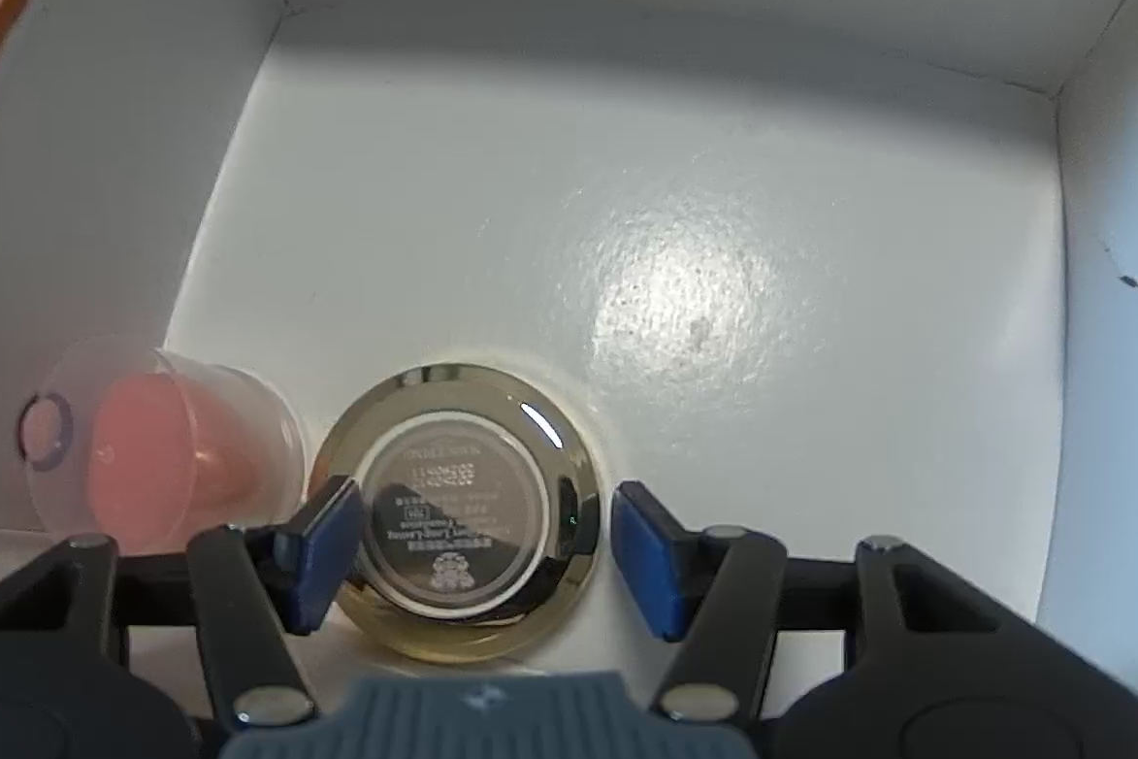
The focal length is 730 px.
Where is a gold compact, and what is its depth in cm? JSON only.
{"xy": [469, 561], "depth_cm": 15.5}
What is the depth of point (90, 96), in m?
0.177
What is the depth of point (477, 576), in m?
0.154
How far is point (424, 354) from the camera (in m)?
0.213
